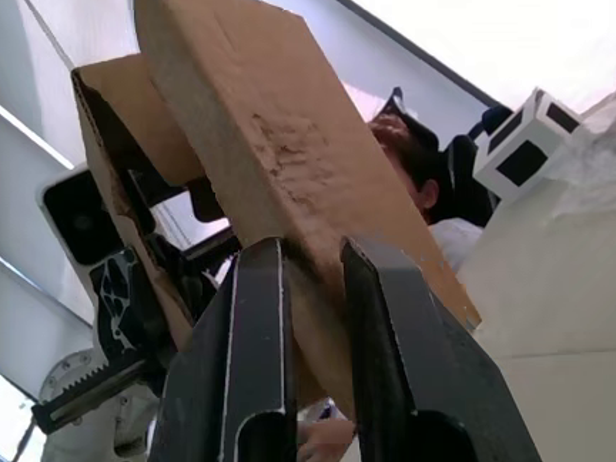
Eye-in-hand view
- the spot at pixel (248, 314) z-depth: 7 cm
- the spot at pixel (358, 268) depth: 9 cm
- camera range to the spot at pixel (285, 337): 7 cm
